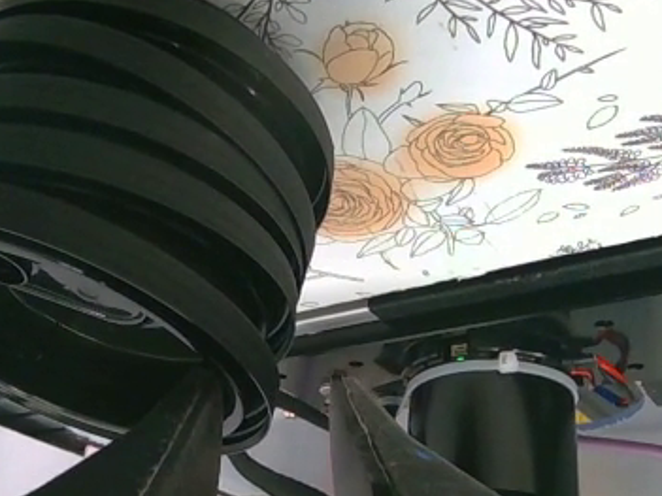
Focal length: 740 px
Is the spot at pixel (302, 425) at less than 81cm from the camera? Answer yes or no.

yes

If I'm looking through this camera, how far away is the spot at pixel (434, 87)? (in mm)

Around 177mm.

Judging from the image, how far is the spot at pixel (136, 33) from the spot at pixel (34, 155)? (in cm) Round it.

roughly 4cm

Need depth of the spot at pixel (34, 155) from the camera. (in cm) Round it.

Roughly 12cm.

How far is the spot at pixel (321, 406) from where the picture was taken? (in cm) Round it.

It's 36cm away.

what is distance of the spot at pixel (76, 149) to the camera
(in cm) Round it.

It's roughly 12cm from the lens.

